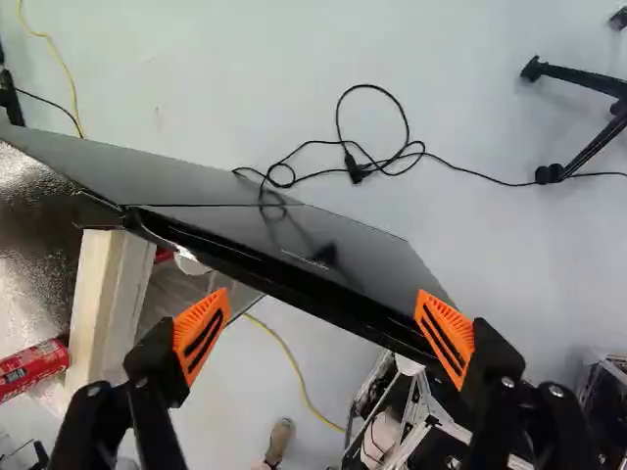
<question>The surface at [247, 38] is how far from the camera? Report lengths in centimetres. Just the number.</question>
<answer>102.2</answer>
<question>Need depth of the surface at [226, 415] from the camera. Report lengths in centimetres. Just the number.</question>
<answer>135.6</answer>
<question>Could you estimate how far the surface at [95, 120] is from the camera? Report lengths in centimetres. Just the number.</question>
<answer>128.2</answer>
